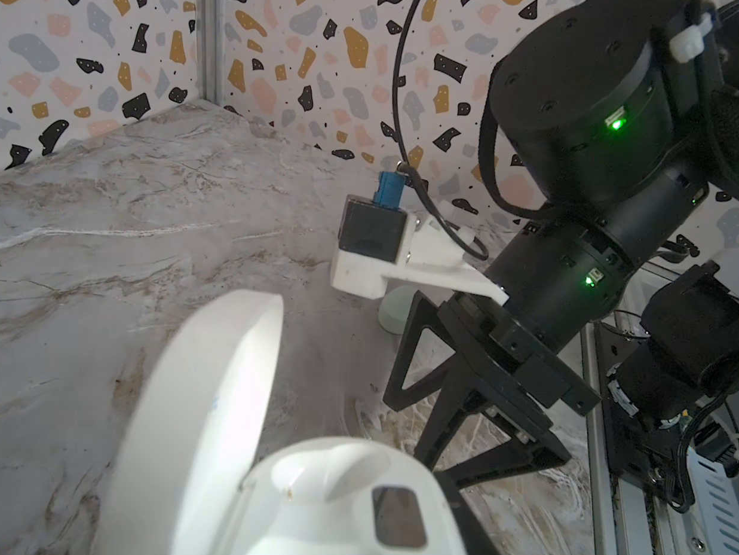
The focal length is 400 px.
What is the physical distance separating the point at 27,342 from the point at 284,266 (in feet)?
0.81

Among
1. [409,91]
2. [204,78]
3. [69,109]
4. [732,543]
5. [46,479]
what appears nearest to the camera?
[46,479]

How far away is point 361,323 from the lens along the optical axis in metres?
0.43

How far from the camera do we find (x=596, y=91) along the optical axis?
0.16m

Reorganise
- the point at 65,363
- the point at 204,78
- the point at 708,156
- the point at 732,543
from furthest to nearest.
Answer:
the point at 204,78 → the point at 732,543 → the point at 65,363 → the point at 708,156

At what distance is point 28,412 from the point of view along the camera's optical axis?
0.921ft

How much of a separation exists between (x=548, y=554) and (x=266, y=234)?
40.5cm

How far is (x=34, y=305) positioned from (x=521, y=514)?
1.489ft

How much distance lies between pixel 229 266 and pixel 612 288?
0.36 meters

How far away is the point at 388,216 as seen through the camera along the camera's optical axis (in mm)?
203

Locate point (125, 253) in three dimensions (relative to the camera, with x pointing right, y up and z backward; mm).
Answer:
(-267, 24, -416)

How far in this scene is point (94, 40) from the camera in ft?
1.75

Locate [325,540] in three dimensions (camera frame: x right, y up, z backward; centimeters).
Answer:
(-0.7, -3.8, -6.2)

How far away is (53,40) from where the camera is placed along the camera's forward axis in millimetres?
483

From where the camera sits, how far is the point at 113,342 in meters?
0.34

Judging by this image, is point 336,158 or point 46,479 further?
point 336,158

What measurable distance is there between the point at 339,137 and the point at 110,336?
0.54m

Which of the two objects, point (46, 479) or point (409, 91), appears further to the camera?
point (409, 91)

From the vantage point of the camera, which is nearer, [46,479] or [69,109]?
[46,479]

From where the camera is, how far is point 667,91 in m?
0.17

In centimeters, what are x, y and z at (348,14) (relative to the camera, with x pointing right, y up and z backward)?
(-3.7, 40.1, -65.0)

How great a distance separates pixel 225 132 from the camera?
664 mm

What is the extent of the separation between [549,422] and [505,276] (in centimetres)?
7.2
